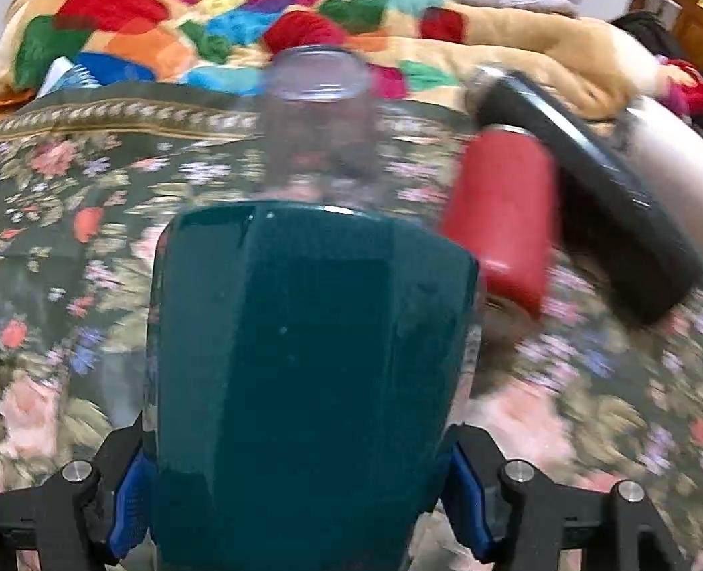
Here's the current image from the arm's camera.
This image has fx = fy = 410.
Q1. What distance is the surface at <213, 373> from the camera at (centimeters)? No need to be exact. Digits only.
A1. 7

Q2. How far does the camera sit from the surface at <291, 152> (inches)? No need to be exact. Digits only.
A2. 7

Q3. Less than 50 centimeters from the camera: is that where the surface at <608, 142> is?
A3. yes

